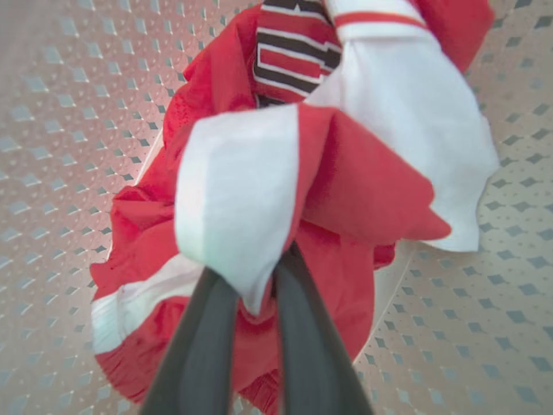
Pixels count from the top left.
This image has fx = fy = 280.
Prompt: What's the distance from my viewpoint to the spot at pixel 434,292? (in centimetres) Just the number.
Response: 18.6

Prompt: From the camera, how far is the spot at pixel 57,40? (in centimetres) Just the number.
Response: 8.6

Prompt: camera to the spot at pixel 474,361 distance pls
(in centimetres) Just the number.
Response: 14.7

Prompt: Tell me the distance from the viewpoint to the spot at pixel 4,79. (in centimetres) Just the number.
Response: 7.6

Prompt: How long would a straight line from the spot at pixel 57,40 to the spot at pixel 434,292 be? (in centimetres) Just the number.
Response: 22.9

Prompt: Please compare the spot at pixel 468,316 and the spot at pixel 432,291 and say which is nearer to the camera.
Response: spot at pixel 468,316

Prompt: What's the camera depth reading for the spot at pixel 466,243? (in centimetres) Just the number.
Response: 16.8

